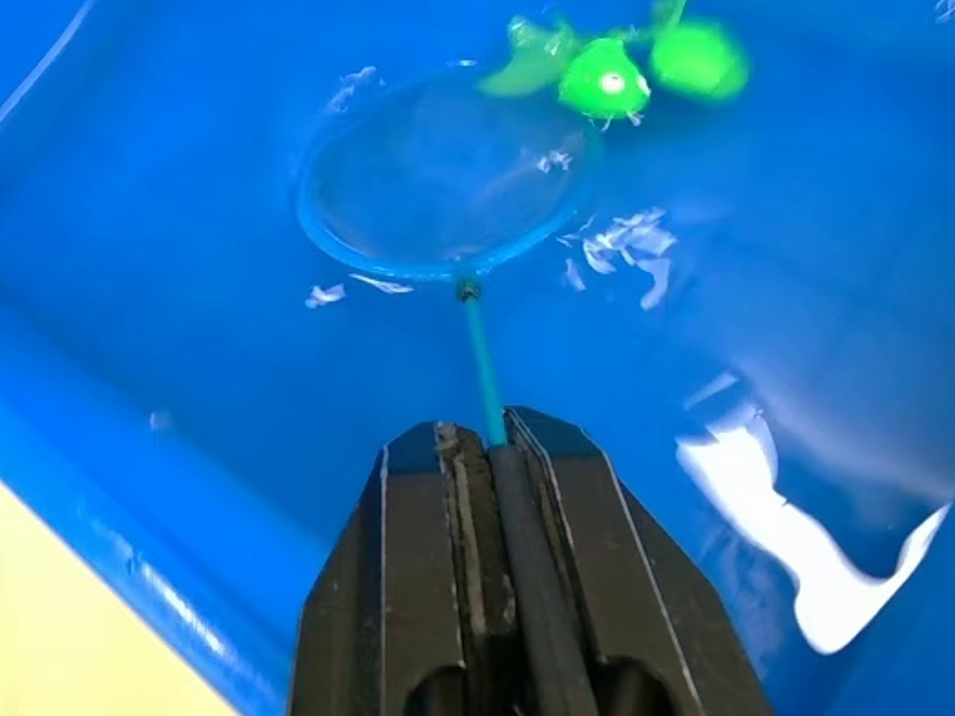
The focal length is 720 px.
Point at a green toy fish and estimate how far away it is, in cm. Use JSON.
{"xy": [696, 61], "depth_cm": 15.9}
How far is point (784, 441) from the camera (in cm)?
14.7
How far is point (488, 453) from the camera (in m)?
0.08
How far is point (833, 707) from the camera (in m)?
0.13
